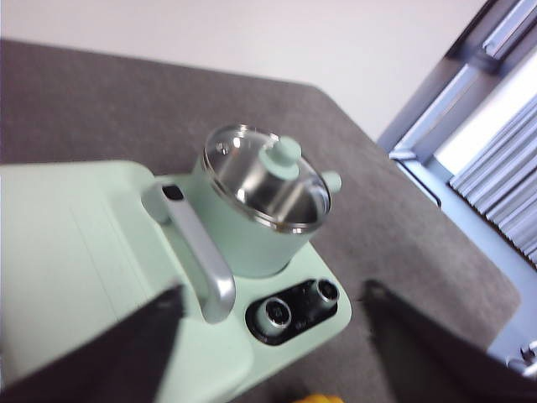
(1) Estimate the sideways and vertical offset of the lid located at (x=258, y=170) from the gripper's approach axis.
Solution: left: 0.02 m and down: 0.03 m
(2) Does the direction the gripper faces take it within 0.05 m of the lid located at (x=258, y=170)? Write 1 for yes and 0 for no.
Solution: 1
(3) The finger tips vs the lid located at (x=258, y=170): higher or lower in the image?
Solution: lower
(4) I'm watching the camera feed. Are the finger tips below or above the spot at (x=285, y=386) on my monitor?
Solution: above
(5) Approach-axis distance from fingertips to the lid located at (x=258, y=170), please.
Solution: 0.26 m
